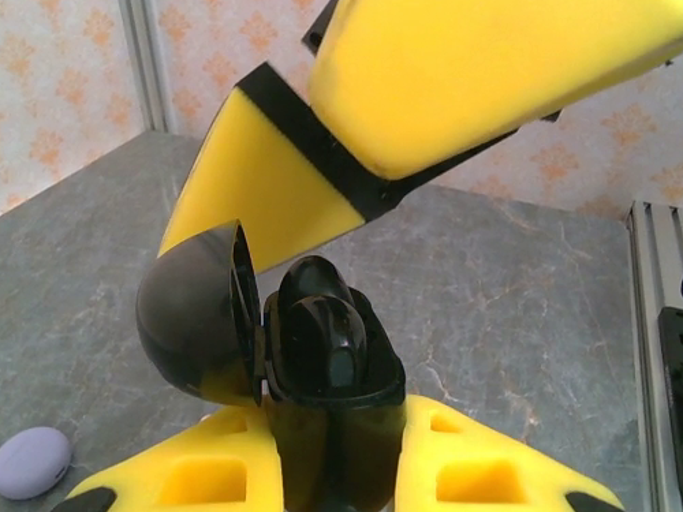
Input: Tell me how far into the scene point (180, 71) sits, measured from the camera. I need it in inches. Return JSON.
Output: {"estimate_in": 32.5}
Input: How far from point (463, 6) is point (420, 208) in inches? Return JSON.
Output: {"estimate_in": 24.2}
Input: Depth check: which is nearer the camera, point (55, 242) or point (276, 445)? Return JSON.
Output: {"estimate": "point (276, 445)"}
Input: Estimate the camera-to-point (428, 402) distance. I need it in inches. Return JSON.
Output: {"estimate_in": 3.3}
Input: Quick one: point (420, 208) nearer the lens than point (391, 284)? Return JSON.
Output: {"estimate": false}
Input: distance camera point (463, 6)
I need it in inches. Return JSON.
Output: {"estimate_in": 2.0}
